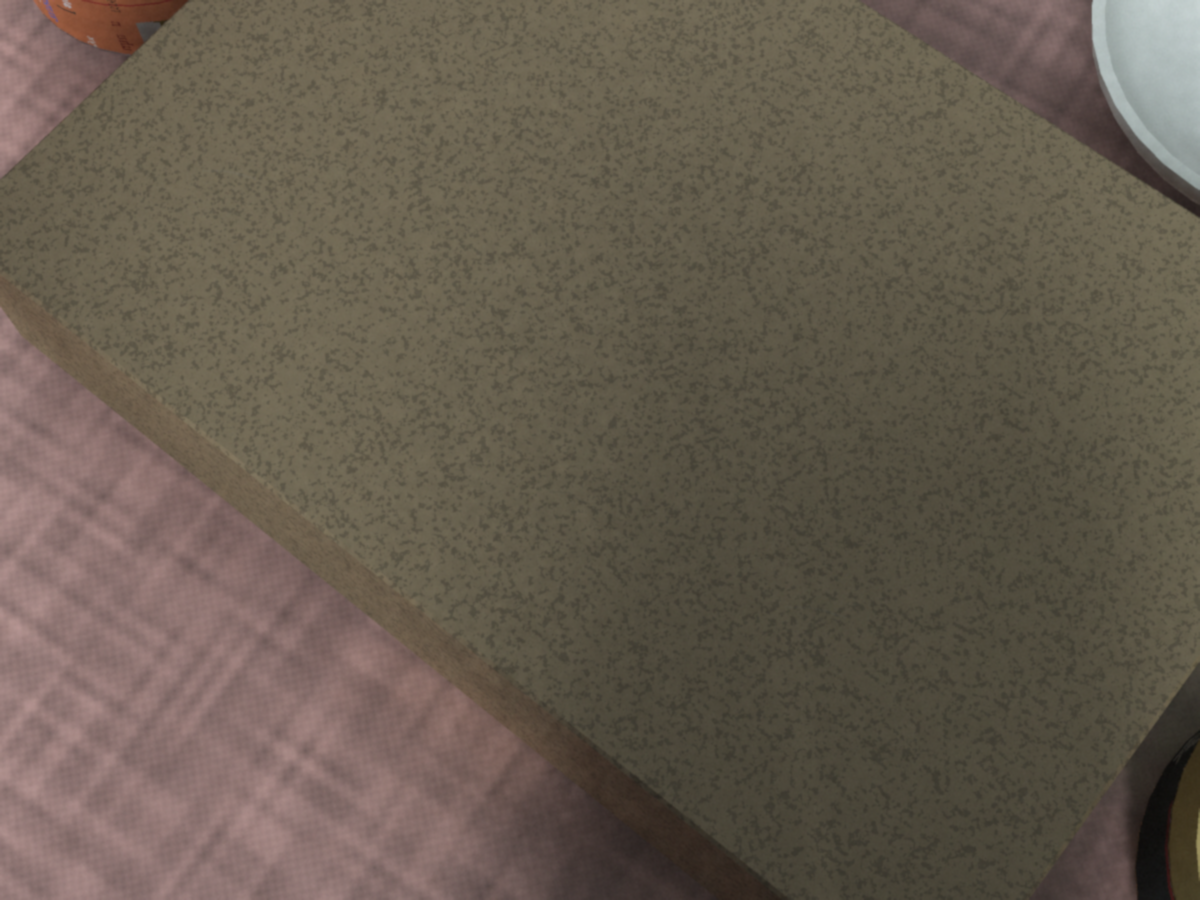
Estimate the distance from the camera to point x=940, y=725. (Unit: m)
0.343
Estimate the distance from the camera to point x=932, y=845. (Unit: m)
0.335
Estimate the distance from the camera to point x=1198, y=834. (Unit: m)
0.352
